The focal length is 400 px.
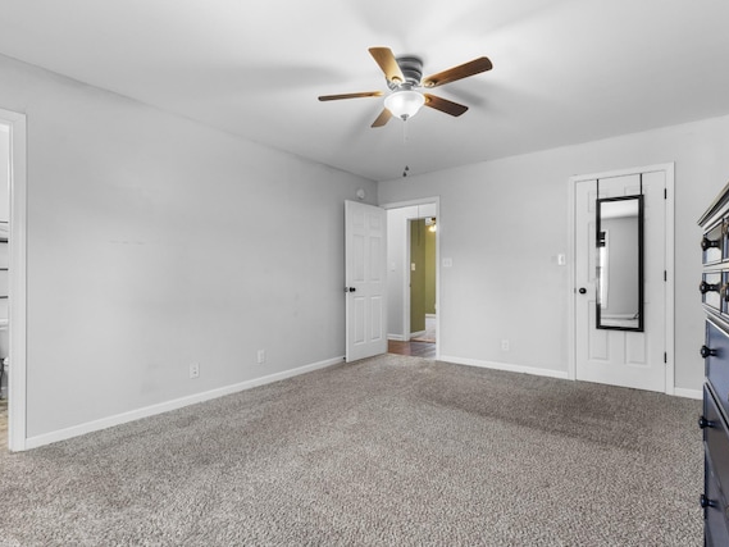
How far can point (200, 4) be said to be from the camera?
79.2 inches

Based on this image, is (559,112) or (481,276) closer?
(559,112)

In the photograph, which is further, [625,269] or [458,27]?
[625,269]

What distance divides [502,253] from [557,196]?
82 centimetres

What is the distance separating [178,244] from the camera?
3.37 metres

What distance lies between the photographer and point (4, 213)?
12.2ft

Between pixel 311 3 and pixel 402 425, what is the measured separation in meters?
2.70

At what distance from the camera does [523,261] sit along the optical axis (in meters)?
4.54

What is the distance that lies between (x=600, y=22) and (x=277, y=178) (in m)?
3.04

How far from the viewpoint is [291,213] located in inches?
174

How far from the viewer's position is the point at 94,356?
285 centimetres

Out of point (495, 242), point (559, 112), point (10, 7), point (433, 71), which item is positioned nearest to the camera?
point (10, 7)

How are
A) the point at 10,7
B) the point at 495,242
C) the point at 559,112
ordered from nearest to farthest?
the point at 10,7 < the point at 559,112 < the point at 495,242

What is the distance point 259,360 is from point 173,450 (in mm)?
1519

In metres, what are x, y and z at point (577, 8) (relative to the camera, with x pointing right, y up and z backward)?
(1.08, 1.36, -2.09)

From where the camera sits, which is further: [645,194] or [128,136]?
[645,194]

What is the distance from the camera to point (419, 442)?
2.66 metres

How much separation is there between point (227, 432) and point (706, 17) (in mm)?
3766

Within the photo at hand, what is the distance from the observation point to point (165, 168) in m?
3.29

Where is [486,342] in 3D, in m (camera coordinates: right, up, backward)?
(1.43, -0.81, -4.77)

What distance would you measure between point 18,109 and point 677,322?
540 cm

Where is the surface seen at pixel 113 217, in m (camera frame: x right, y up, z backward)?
(-1.88, 0.42, -2.96)

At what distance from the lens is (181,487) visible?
2.10 m
